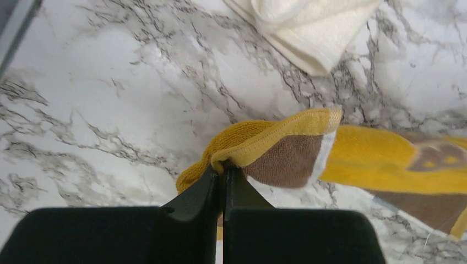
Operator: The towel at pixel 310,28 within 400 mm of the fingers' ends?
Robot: Yes
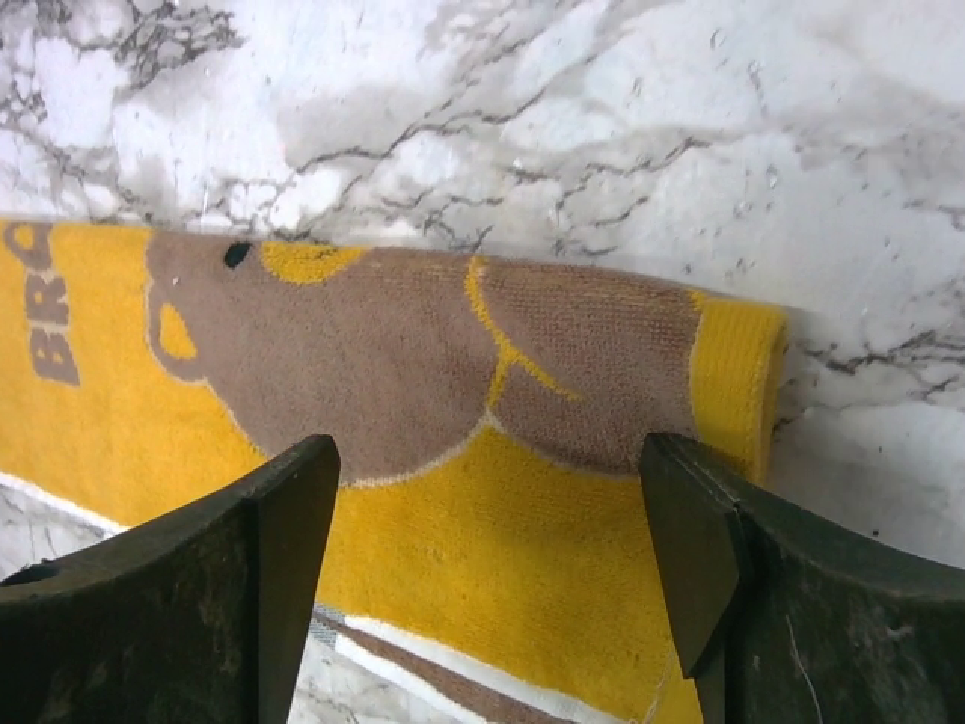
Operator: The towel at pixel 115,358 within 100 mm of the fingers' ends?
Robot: No
